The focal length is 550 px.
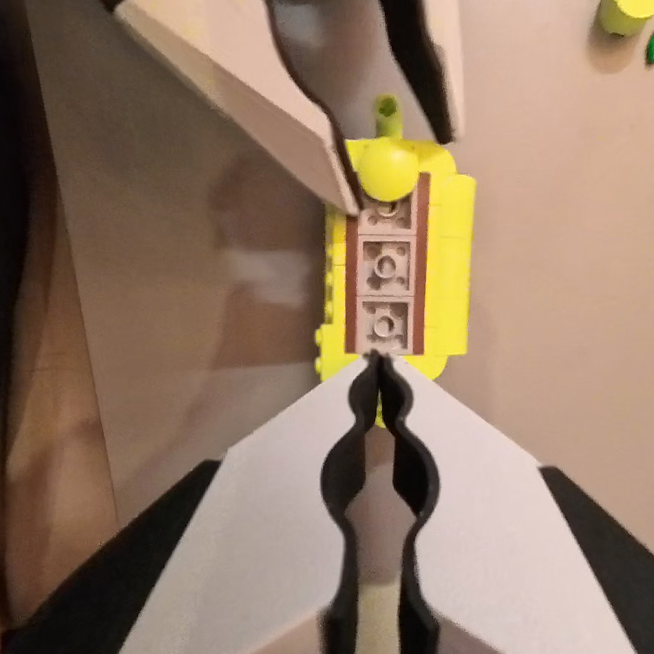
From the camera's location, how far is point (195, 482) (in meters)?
0.09

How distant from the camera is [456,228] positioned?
0.15 m

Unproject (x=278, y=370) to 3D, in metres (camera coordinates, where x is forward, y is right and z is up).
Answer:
(0.200, -0.016, -0.017)

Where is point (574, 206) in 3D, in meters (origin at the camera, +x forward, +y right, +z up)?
(0.186, 0.085, 0.039)

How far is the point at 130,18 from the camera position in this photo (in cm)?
11.5

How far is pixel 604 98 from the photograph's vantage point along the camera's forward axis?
7.25 inches

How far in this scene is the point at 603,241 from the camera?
185mm

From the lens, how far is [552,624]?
61 mm

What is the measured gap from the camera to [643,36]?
0.18 m

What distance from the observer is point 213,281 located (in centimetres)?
20.2

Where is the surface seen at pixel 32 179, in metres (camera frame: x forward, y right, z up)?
(0.215, -0.100, 0.048)

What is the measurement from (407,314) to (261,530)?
8.9 centimetres

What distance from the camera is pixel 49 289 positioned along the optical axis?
21.8 cm
